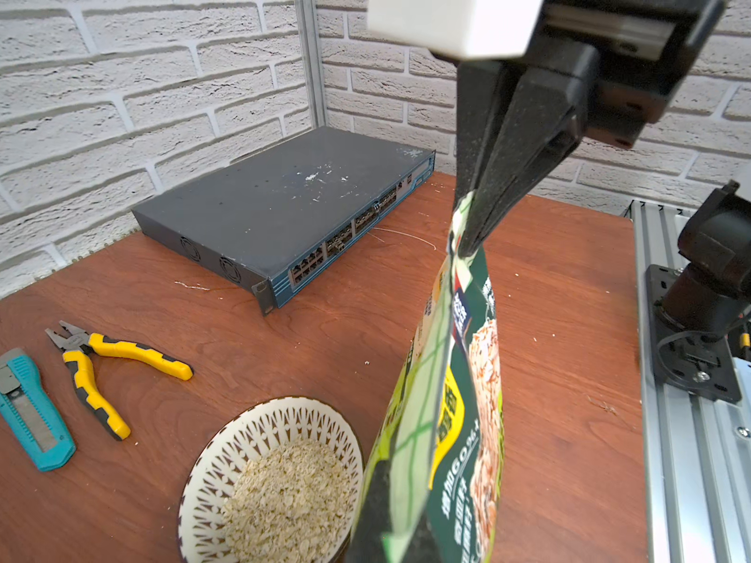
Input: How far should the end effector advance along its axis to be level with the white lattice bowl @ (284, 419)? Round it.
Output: 5in
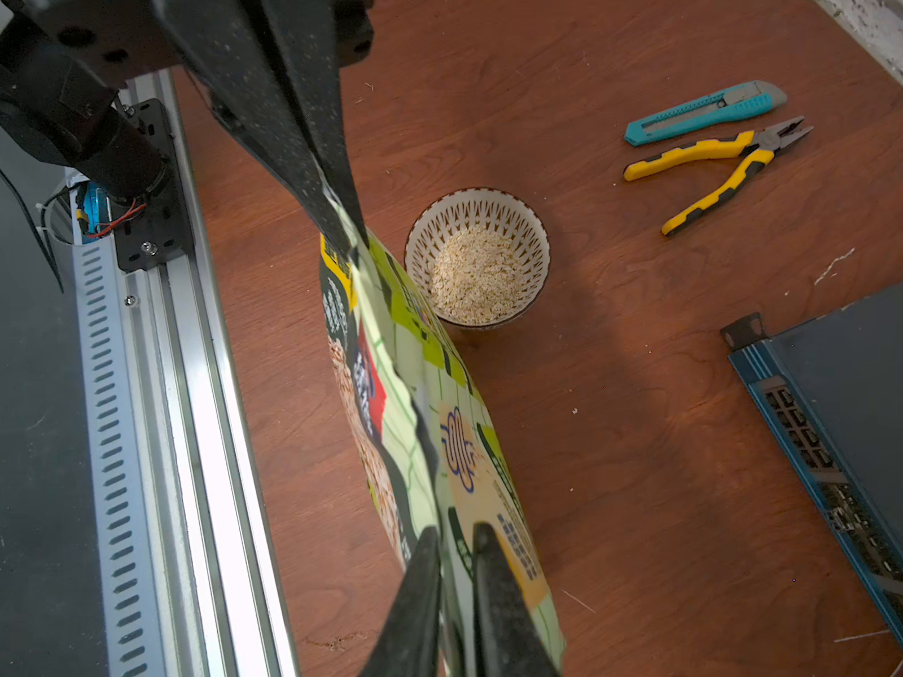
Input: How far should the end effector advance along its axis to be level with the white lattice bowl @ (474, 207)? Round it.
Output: 11in
